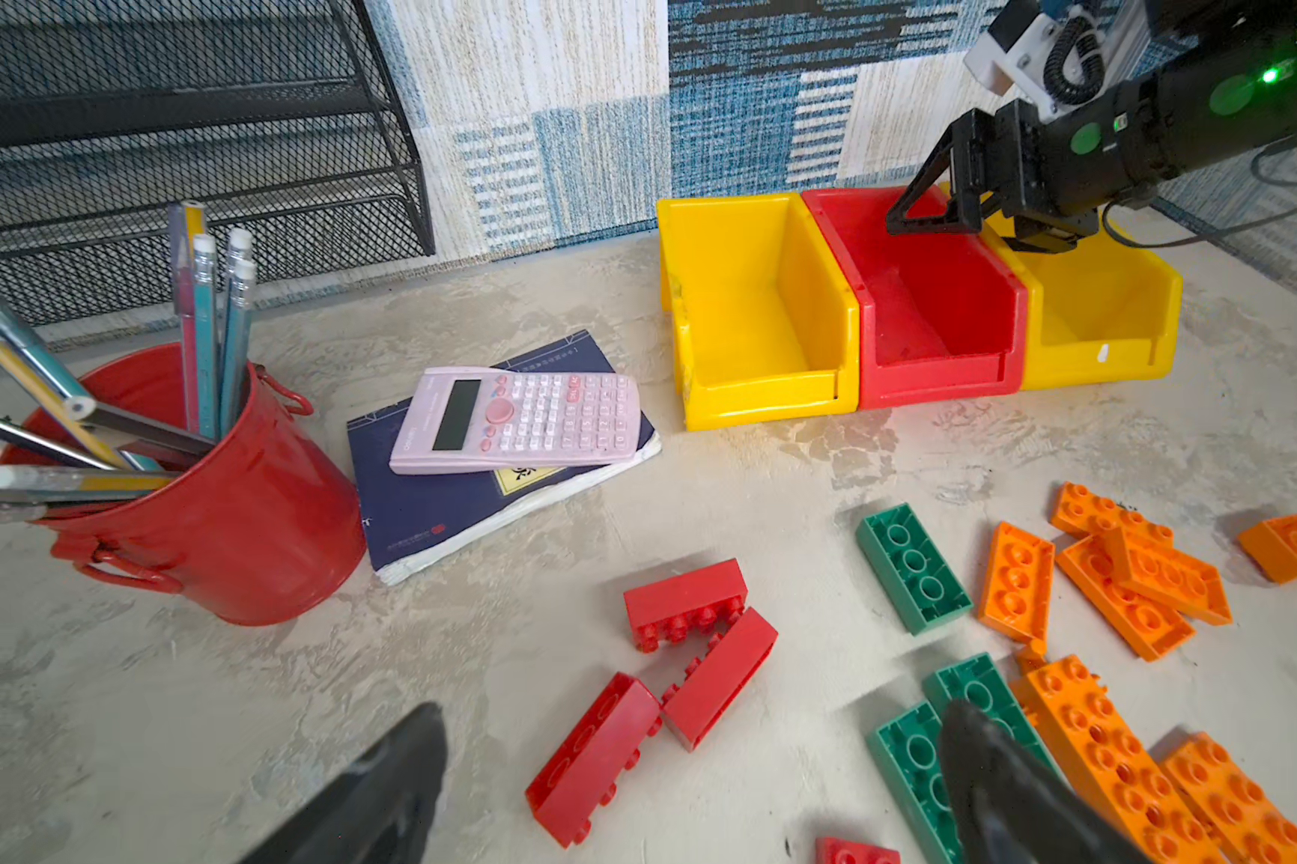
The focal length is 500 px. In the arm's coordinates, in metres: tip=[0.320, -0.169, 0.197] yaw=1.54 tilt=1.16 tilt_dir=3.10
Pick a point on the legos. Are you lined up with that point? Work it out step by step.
Legos: pixel (684, 603)
Going straight down, the gripper lands at: (677, 821)
Offset right in the picture: about 0.002 m
Offset up in the picture: about 0.084 m
Picture right, in the arm's axes = (cos(yaw), sin(yaw)) = (cos(1.54), sin(1.54)) = (0.031, 1.000)
Picture up, in the arm's axes = (-sin(yaw), cos(yaw)) = (-1.000, 0.031)
Move = offset right * picture right + offset up * picture up = 0.002 * (0.031, 1.000) + 0.084 * (-1.000, 0.031) = (-0.084, 0.005) m
Goal = tip + move = (0.320, -0.169) + (-0.084, 0.005) = (0.236, -0.164) m
Distance to move = sqrt((-0.084)^2 + 0.005^2) = 0.084 m
Lined up (within 0.02 m)? 0.084 >= 0.02, so no
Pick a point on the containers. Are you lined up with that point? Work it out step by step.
Containers: pixel (933, 380)
Going straight down, the gripper lands at: (677, 821)
Offset right in the picture: about 0.172 m
Offset up in the picture: about 0.223 m
Picture right, in the arm's axes = (cos(yaw), sin(yaw)) = (cos(1.54), sin(1.54)) = (0.031, 1.000)
Picture up, in the arm's axes = (-sin(yaw), cos(yaw)) = (-1.000, 0.031)
Move = offset right * picture right + offset up * picture up = 0.172 * (0.031, 1.000) + 0.223 * (-1.000, 0.031) = (-0.218, 0.179) m
Goal = tip + move = (0.320, -0.169) + (-0.218, 0.179) = (0.102, 0.010) m
Distance to move = sqrt((-0.218)^2 + 0.179^2) = 0.282 m
Lined up (within 0.02 m)? 0.282 >= 0.02, so no
